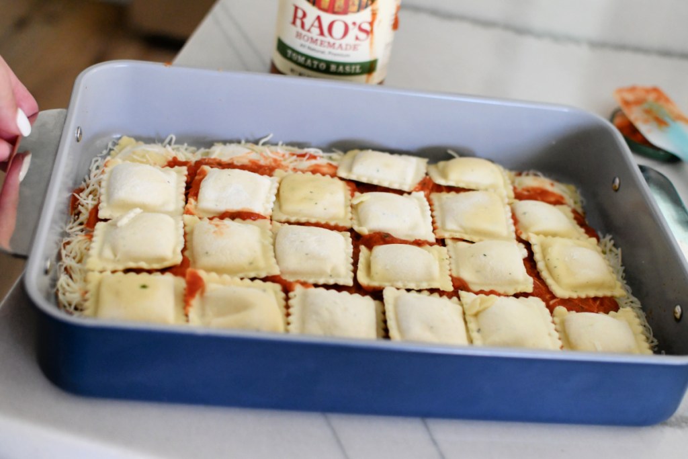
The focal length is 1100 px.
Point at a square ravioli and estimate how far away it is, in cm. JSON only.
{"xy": [136, 297], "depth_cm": 59.0}
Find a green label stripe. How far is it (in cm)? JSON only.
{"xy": [324, 63], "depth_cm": 73.7}
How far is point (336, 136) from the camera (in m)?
0.747
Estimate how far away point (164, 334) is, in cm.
53.9
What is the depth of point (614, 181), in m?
0.734
